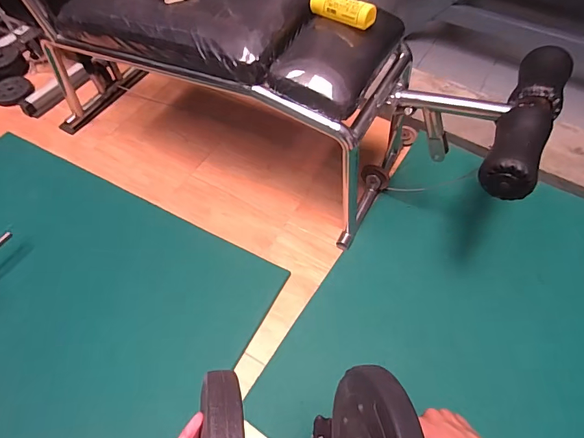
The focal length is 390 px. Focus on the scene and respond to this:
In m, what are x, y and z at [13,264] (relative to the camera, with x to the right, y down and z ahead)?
(-1.012, 0.164, 1.461)

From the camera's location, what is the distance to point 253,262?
4.884ft

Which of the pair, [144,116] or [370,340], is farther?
[144,116]

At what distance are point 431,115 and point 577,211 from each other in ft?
2.80

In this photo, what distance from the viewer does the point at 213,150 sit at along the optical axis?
70.48 inches

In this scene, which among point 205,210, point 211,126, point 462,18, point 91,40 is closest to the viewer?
point 91,40

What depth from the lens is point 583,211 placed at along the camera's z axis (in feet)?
4.94

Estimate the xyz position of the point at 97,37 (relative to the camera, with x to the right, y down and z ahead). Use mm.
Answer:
(-645, -605, 1308)

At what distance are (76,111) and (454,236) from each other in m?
1.78

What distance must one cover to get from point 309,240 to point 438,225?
481 millimetres

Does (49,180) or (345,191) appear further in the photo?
(49,180)

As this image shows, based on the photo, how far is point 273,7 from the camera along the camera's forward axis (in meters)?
1.16

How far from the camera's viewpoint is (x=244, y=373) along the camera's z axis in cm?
126.5

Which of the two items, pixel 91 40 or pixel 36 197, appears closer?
pixel 91 40

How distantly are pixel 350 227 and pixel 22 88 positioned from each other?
1.81 meters

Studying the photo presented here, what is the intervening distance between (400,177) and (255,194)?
60.7 centimetres

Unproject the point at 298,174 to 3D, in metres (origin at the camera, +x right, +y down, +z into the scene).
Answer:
(0.031, -0.192, 1.672)

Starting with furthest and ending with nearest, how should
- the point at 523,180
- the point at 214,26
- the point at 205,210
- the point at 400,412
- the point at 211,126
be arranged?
the point at 211,126, the point at 205,210, the point at 214,26, the point at 523,180, the point at 400,412

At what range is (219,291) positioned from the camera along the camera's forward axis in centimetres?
143.7

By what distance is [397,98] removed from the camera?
3.830 ft

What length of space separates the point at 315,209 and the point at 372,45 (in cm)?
67.5

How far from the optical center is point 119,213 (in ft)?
5.25

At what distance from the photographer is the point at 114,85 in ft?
6.51
